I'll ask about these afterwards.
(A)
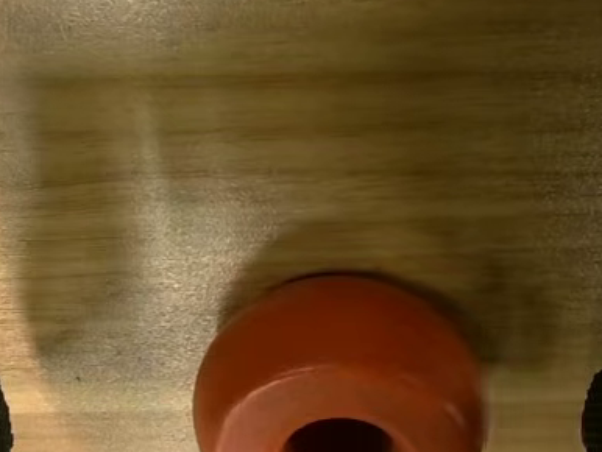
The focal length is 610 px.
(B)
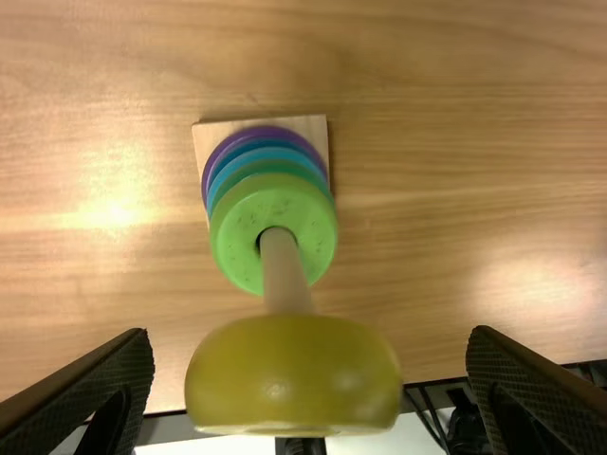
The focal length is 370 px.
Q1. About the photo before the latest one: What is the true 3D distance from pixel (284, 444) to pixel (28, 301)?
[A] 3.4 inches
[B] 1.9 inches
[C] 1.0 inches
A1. [B] 1.9 inches

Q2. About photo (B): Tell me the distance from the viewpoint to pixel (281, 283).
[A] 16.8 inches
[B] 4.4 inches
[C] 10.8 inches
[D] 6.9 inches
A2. [B] 4.4 inches

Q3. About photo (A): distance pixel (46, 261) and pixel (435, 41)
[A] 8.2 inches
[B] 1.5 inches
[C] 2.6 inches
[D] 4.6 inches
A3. [C] 2.6 inches

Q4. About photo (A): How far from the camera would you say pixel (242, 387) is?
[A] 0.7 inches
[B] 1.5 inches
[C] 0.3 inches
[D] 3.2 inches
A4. [D] 3.2 inches

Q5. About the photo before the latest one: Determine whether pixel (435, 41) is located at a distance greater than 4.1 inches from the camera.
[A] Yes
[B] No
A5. [B] No

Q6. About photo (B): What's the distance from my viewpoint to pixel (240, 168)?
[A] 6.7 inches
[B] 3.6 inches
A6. [A] 6.7 inches

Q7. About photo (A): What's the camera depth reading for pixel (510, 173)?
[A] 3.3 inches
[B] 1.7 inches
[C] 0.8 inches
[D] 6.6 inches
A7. [A] 3.3 inches

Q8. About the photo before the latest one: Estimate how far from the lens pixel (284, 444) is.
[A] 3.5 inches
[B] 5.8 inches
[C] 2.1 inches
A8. [A] 3.5 inches

